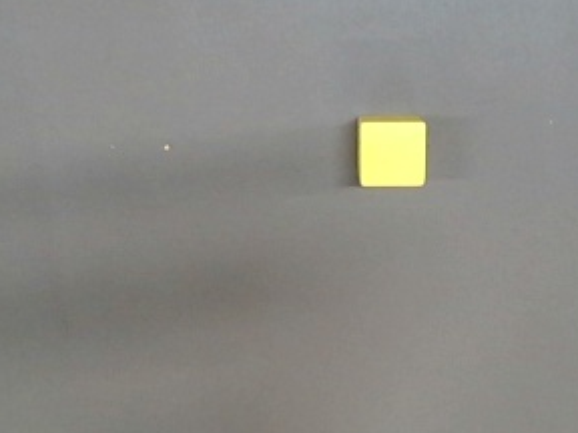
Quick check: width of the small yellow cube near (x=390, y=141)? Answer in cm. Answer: Approximately 5.2 cm
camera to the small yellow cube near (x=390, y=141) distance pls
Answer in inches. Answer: Approximately 23.2 in
